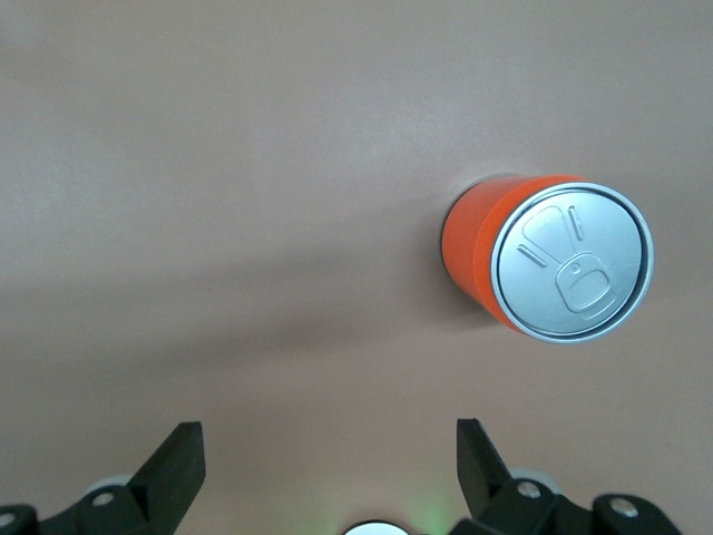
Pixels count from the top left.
Input: Depth of point (x=536, y=333) from the viewer? Give it in inches. A rough figure will do.
Output: Approx. 17 in.
Input: Please report how much more distance separates the camera from point (x=648, y=336) than from point (x=601, y=253). Give it in inches. A rough figure will do.
Output: Approx. 9 in.
Input: From the camera's point of view, is point (x=222, y=404) or point (x=299, y=74) farther away?
Output: Point (x=222, y=404).
Input: what depth is point (x=276, y=88) at
Give it in inches. A rough figure will do.
Output: Approx. 23 in.
Input: Depth of point (x=566, y=36) from the viewer? Give it in inches. A rough figure will do.
Output: Approx. 23 in.
